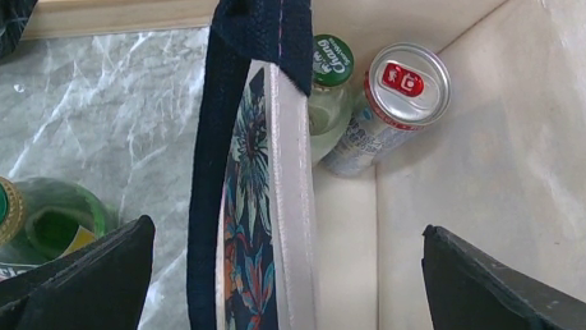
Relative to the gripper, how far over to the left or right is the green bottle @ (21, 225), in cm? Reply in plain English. That's 10.5 centimetres to the left.
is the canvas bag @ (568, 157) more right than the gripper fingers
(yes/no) Yes
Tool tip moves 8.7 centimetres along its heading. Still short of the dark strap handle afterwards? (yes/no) No
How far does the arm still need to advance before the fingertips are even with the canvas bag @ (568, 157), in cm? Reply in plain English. About 7.3 centimetres, forward only.
